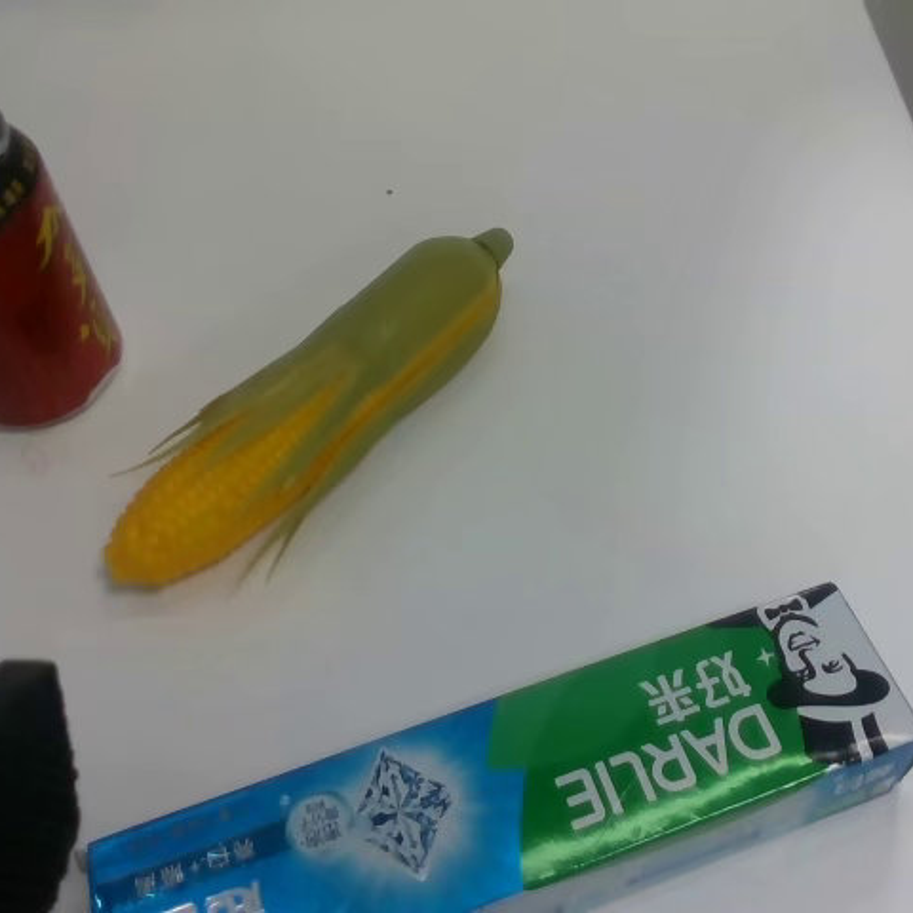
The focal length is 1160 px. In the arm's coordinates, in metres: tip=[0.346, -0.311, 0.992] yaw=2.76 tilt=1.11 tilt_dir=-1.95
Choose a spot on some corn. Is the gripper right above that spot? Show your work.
Corn: at (303, 415)
Where the gripper would land: below the picture
Gap right in the picture: about -0.076 m
Gap up in the picture: about 0.231 m
Picture right, in the arm's axes = (cos(yaw), sin(yaw)) = (cos(2.76), sin(2.76)) = (-0.928, 0.372)
Picture up, in the arm's axes = (-sin(yaw), cos(yaw)) = (-0.372, -0.928)
Move = gap right * picture right + gap up * picture up = -0.076 * (-0.928, 0.372) + 0.231 * (-0.372, -0.928) = (-0.015, -0.243) m
Target = tip + move = (0.346, -0.311) + (-0.015, -0.243) = (0.331, -0.554) m
Length of the move = sqrt((-0.015)^2 + (-0.243)^2) = 0.243 m
Lined up (within 0.02 m)? 0.243 >= 0.02, so no
